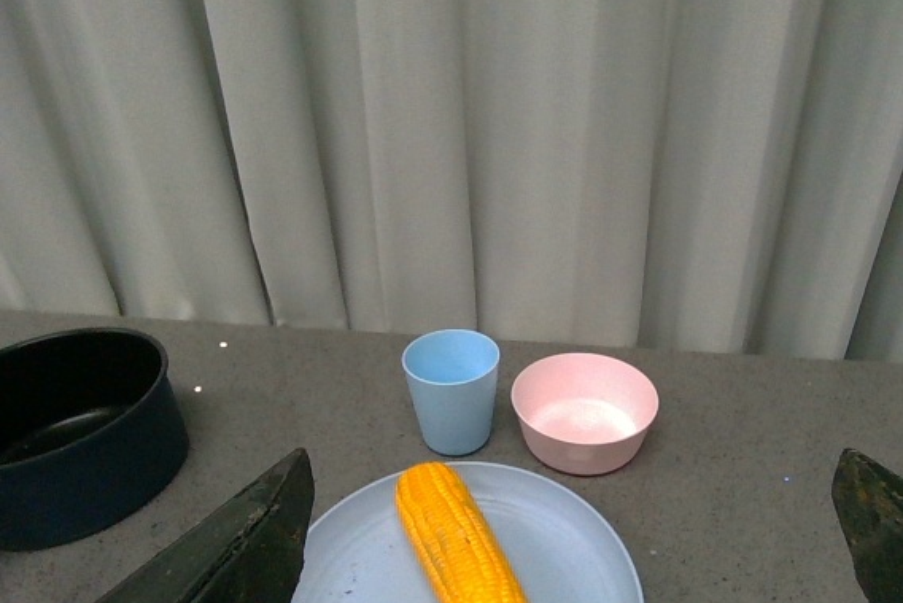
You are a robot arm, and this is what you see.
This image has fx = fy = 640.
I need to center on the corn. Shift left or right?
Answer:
left
